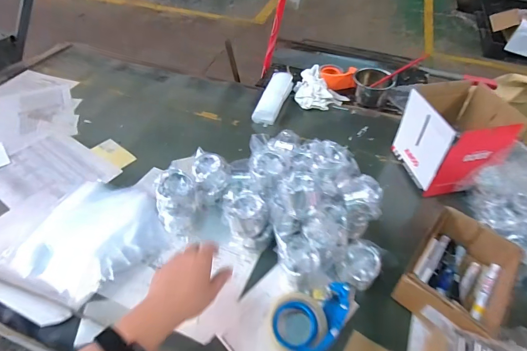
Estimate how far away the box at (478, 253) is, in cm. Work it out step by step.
Edge pixels: (414, 253), (509, 306)
Real size ≈ 20.1 cm
Size in pixels = √((509 − 414)² + (306 − 253)²) = 109 px
Focal length ≈ 320 px
Depth = focal length × real size ÷ size in pixels = 320 × 20.1 ÷ 109 = 59.0 cm
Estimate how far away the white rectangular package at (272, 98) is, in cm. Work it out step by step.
Edge pixels: (287, 72), (259, 124)
Real size ≈ 18.9 cm
Size in pixels = √((287 − 259)² + (124 − 72)²) = 59 px
Depth = focal length × real size ÷ size in pixels = 320 × 18.9 ÷ 59 = 102.5 cm
